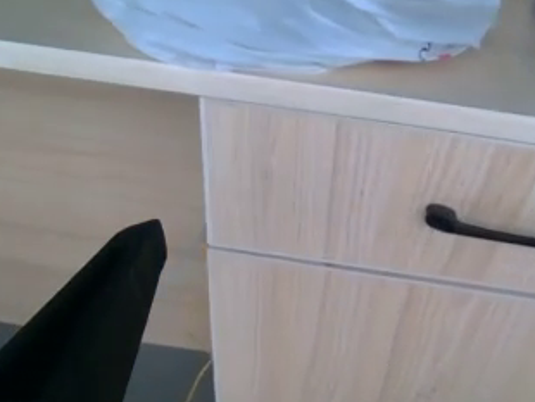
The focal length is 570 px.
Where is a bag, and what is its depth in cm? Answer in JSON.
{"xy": [309, 6], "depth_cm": 34.0}
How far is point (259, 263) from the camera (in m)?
0.491
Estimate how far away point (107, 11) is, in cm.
37.7
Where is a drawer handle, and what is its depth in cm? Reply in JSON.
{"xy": [440, 216], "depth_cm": 42.4}
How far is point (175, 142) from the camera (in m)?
1.022
